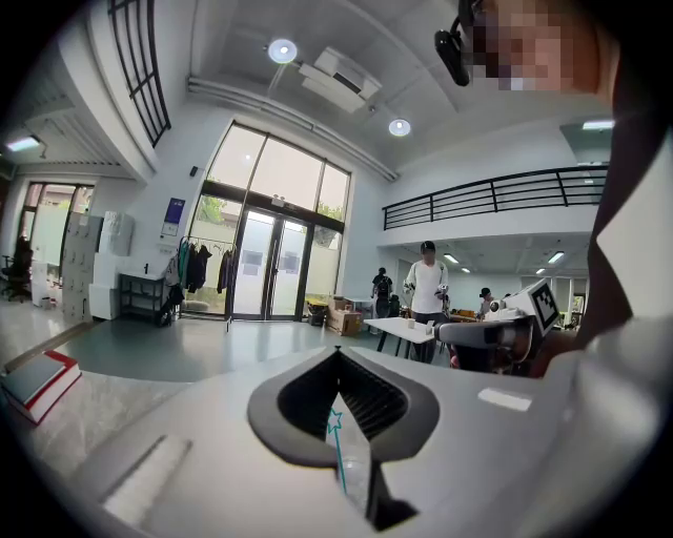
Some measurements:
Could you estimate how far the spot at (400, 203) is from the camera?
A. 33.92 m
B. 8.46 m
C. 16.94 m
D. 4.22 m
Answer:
D
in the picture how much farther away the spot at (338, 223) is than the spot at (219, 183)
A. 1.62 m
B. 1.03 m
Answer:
A
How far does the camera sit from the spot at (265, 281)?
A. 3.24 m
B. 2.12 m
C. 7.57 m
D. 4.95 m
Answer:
A
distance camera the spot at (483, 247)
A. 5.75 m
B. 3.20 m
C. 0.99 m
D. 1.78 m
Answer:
B
